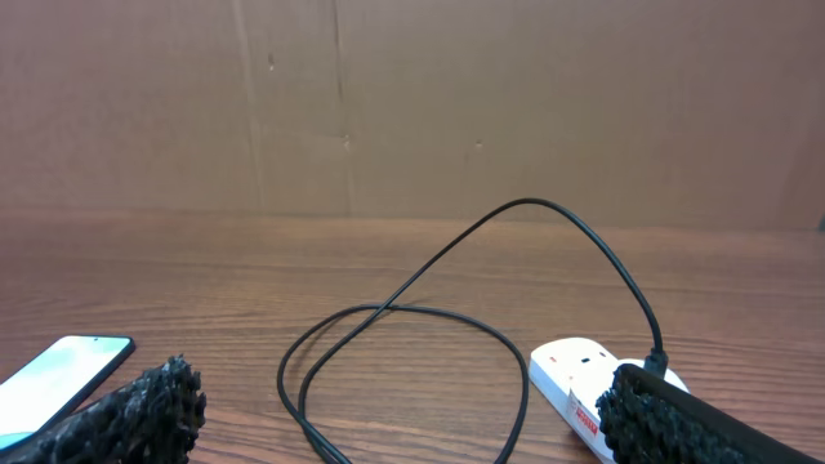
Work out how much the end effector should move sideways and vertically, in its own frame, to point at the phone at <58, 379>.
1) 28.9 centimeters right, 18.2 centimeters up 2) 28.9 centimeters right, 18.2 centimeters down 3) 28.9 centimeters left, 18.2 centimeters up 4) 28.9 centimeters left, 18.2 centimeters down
4)
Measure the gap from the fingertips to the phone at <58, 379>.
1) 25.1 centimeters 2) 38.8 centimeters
2)
